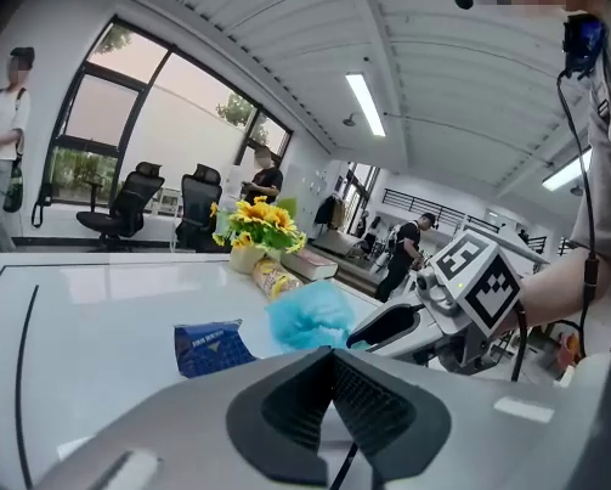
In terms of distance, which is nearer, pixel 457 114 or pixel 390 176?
pixel 457 114

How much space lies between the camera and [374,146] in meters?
3.560

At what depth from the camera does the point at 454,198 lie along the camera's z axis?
4.124 meters

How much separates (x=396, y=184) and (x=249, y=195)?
446.4 centimetres

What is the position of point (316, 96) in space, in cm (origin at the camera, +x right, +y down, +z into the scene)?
(11.7, -245.4, 260.3)

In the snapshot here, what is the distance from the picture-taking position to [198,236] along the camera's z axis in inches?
70.96

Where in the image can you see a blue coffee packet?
(211,345)

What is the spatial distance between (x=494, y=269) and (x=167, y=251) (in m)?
2.928

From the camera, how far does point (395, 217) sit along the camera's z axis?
15.873 ft

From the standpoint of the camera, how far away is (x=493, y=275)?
0.101 m

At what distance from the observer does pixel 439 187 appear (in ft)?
14.067

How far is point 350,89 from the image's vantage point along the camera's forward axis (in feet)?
7.035

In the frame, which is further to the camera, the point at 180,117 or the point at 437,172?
the point at 437,172

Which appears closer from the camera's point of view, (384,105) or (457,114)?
(457,114)

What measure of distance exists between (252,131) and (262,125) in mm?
264

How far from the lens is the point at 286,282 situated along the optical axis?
32.0 centimetres

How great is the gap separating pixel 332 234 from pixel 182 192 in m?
4.007

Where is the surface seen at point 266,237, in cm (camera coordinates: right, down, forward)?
(-8.2, -1.6, 38.9)
